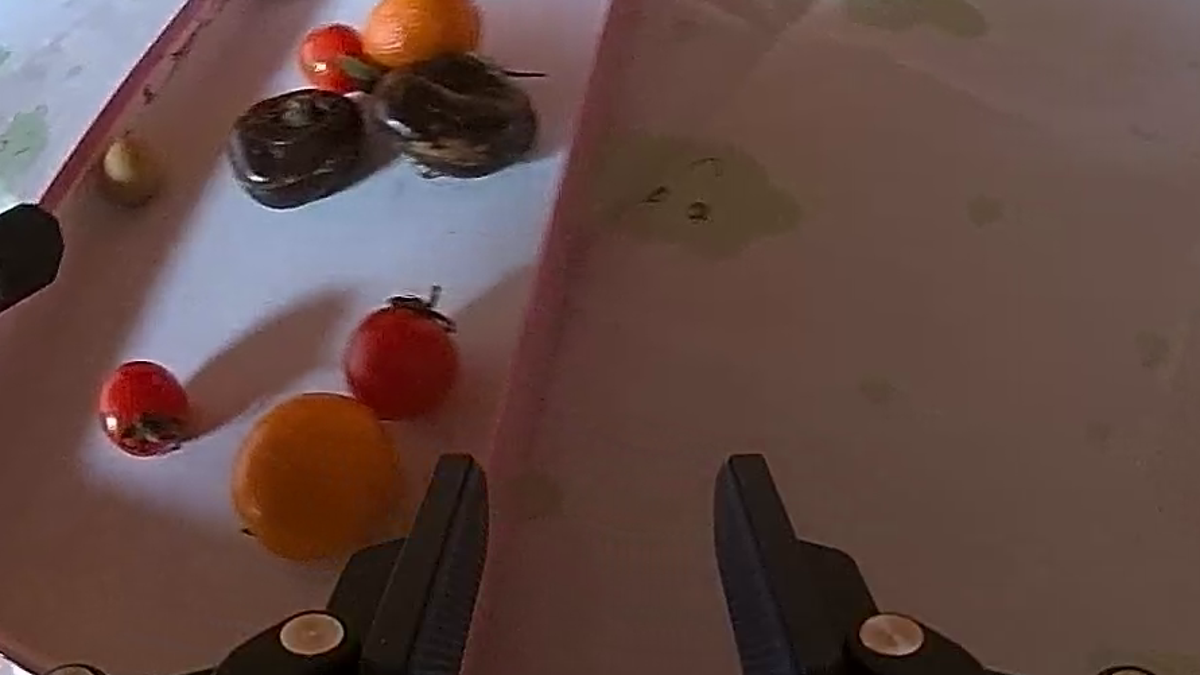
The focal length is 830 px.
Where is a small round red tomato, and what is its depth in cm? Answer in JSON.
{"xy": [403, 359], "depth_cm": 18.9}
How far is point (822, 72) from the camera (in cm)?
26.5
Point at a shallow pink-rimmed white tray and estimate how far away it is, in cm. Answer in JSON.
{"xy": [66, 547], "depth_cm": 18.8}
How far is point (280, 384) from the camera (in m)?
0.214
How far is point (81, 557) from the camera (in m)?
0.186
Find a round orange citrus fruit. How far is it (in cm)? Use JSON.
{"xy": [314, 480], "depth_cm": 16.4}
